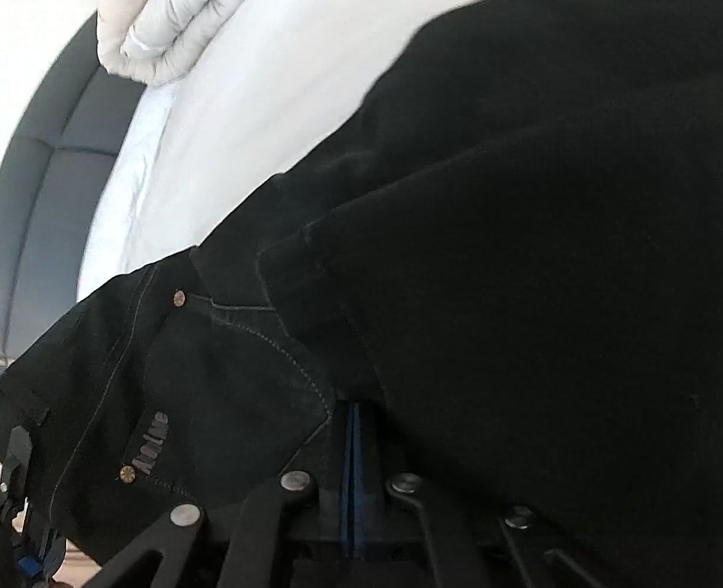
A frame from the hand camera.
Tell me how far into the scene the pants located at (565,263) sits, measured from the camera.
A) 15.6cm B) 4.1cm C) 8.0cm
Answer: C)
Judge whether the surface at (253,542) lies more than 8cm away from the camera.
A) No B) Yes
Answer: A)
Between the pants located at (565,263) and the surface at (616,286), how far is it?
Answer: 1.4cm
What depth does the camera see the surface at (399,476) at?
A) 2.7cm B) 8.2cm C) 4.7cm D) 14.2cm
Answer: B)
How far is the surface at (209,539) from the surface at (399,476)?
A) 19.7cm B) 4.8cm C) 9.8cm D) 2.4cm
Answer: B)
